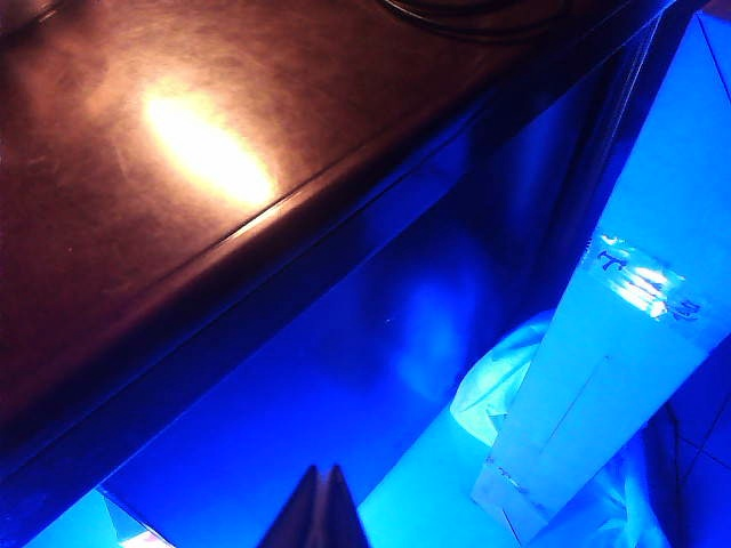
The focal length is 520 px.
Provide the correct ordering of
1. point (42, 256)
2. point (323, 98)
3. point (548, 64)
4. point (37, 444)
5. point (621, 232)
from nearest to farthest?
point (37, 444), point (42, 256), point (323, 98), point (548, 64), point (621, 232)

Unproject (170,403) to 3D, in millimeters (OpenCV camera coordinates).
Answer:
(-83, 54, 215)

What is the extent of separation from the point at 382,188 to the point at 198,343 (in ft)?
0.364

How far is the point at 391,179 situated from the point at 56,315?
6.07 inches

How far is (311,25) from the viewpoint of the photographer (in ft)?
1.118

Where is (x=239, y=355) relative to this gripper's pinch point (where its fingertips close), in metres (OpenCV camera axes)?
(-0.051, 0.000, 0.138)

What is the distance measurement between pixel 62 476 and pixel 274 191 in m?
0.139

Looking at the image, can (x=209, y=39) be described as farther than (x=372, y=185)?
Yes

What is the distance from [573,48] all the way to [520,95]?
6.3 cm

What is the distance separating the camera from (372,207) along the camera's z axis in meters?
0.254

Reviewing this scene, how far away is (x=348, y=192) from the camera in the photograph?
241 millimetres

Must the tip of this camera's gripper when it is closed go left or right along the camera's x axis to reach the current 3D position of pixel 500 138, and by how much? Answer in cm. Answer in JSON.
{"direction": "right", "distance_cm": 9.0}

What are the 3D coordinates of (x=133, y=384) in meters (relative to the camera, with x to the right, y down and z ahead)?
(-0.089, 0.042, 0.194)

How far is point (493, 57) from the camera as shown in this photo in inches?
12.16

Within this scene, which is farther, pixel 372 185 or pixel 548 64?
pixel 548 64

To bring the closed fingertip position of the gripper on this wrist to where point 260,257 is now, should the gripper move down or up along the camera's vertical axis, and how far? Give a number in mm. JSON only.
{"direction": "up", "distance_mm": 43}

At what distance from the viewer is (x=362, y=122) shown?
0.884ft

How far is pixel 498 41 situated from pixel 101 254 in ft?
0.836

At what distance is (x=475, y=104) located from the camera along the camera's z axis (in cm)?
29.0

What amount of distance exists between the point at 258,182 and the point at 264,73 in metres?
0.095

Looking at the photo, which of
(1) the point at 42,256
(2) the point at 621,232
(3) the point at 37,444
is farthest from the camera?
(2) the point at 621,232

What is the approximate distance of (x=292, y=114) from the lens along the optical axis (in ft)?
0.900

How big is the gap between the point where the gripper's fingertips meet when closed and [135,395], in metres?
0.130

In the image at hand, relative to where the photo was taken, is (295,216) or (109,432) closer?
(109,432)

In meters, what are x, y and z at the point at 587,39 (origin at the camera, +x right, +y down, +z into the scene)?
(0.145, -0.156, 0.350)

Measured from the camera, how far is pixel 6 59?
1.054 feet

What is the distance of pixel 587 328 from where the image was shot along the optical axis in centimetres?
44.7
